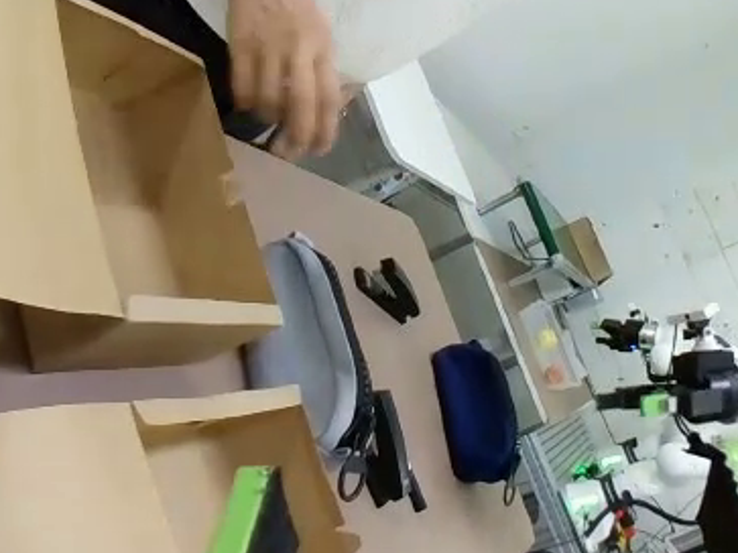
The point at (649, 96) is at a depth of 3550 millimetres.
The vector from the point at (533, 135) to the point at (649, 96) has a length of 650 millimetres.
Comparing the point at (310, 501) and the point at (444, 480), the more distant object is the point at (444, 480).
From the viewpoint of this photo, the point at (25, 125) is 368 millimetres away.
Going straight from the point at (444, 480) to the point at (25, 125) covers 674 millimetres.
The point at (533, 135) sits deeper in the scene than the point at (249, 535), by 3665 millimetres.
